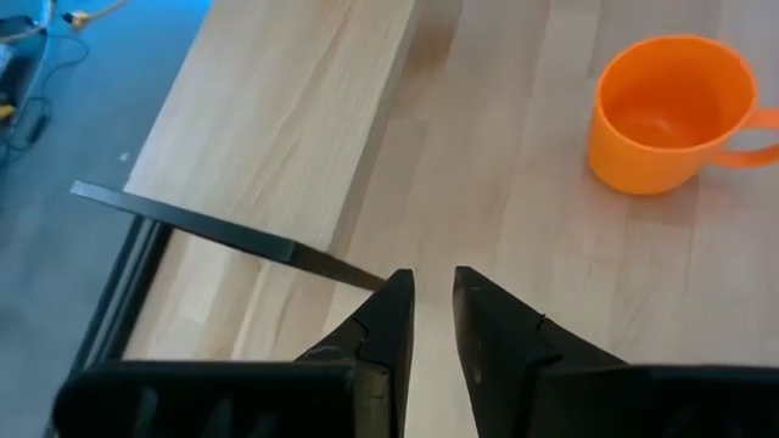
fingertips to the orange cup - 28.5 centimeters
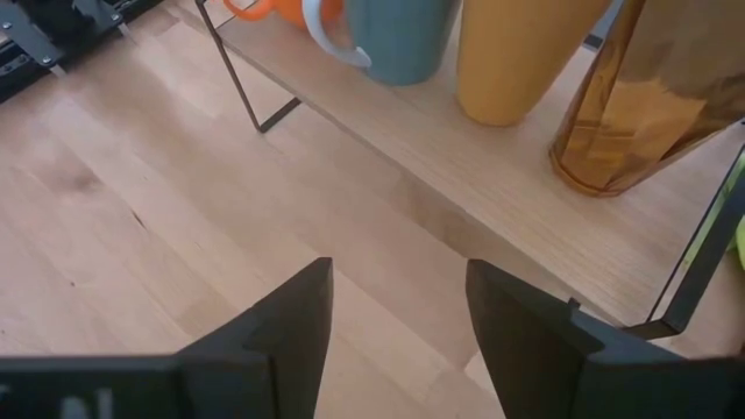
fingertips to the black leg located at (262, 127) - 40.6 centimeters
